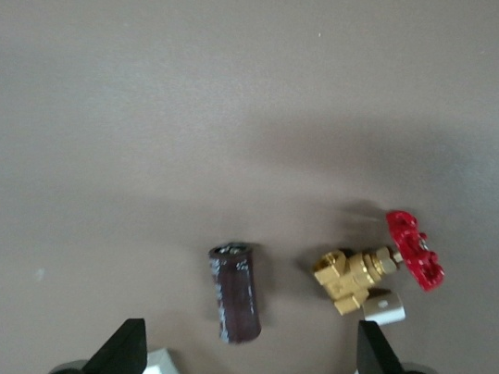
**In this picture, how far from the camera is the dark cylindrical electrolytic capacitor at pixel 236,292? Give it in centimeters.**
About 22.9 cm.

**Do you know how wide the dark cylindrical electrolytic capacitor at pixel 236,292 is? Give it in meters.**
About 0.026 m.

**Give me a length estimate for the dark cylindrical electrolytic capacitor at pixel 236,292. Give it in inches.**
About 2.6 in.

